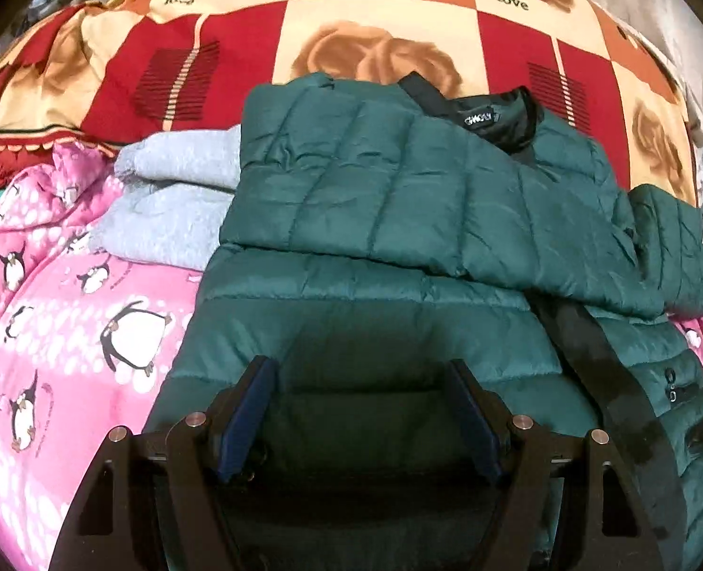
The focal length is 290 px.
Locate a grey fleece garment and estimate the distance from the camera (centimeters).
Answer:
(167, 205), 22.0 centimeters

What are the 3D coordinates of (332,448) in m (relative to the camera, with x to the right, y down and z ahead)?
(-0.007, 0.056, 0.089)

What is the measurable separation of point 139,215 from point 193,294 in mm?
115

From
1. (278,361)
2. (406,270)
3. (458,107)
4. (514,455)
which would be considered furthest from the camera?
(458,107)

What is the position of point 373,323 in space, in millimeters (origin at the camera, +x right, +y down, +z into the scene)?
(10, 17, 132)

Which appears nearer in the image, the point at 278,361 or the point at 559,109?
the point at 278,361

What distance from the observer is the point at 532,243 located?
154 mm

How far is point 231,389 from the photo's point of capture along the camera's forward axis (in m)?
0.087

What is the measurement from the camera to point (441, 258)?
158mm

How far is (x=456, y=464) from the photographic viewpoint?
0.274ft

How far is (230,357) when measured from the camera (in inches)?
4.38

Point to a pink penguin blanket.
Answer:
(68, 342)

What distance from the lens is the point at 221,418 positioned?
0.236 feet

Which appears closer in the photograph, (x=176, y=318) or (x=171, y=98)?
(x=176, y=318)

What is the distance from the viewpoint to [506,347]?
12.4 centimetres

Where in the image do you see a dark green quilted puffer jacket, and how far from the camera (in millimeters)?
(408, 229), 161 millimeters

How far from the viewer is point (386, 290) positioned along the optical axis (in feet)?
0.488

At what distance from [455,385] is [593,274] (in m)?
0.151

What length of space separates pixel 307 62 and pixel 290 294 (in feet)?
1.026

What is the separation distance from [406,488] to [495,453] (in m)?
0.035
